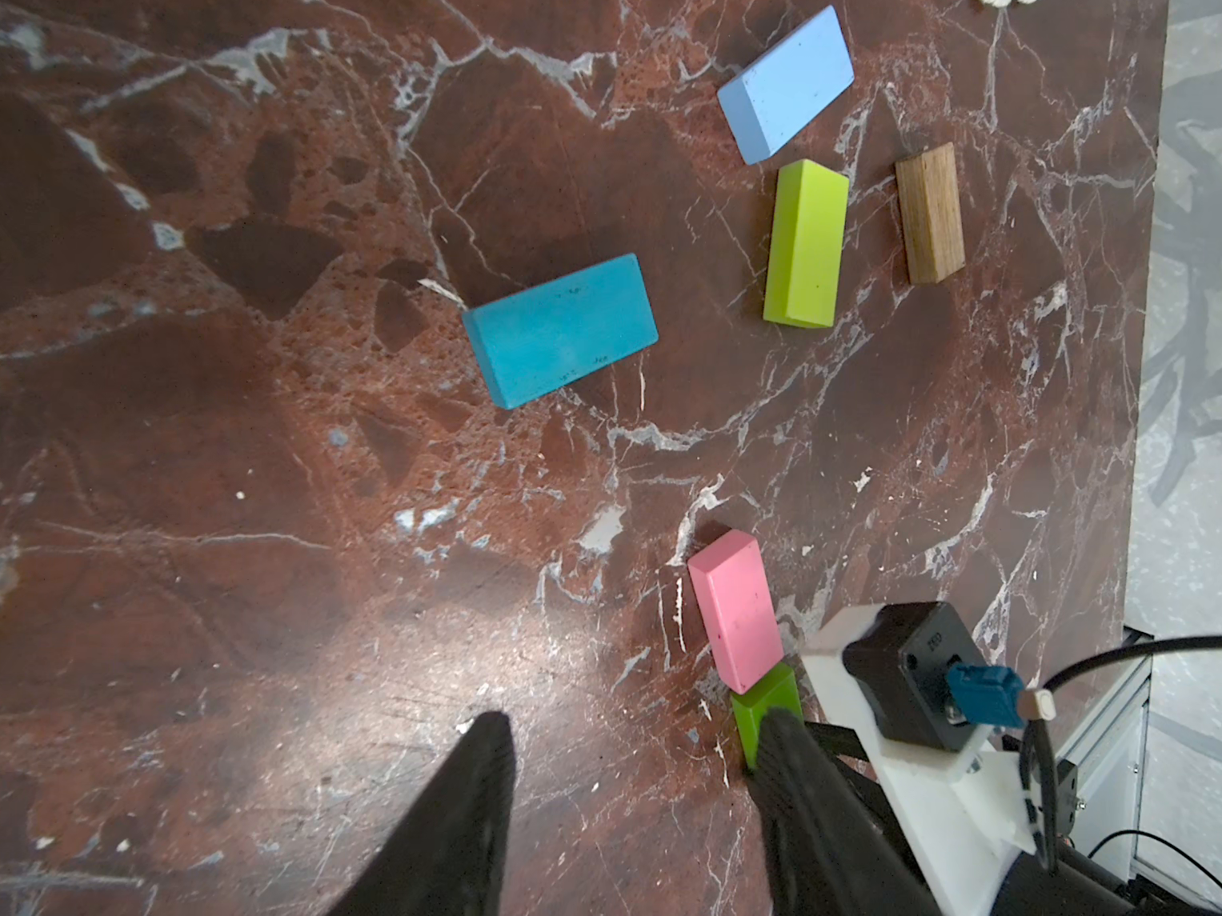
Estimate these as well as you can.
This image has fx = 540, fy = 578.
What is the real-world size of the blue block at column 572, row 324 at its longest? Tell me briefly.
It measures roughly 6.1 centimeters.
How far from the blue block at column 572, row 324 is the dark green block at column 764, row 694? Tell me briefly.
Roughly 17.6 centimeters.
